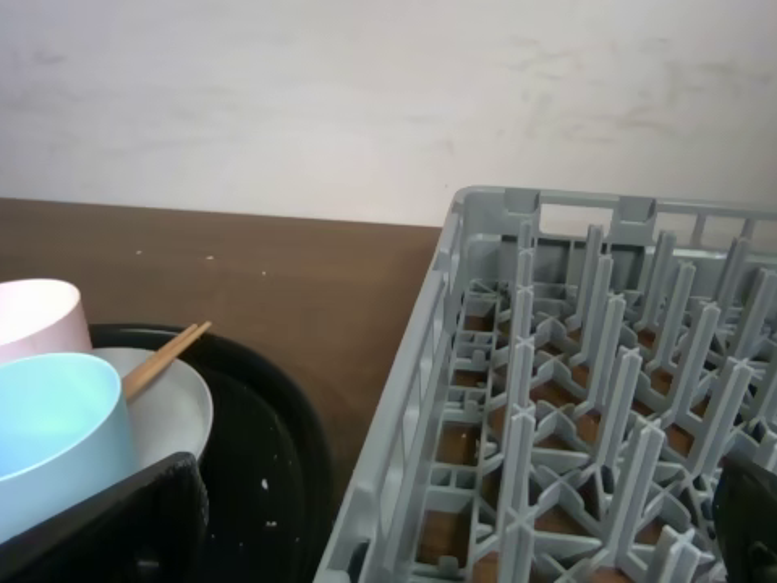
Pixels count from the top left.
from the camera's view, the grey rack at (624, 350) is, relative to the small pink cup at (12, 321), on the right.
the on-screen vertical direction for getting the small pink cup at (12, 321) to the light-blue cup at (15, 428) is down
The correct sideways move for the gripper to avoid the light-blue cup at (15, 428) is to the right.
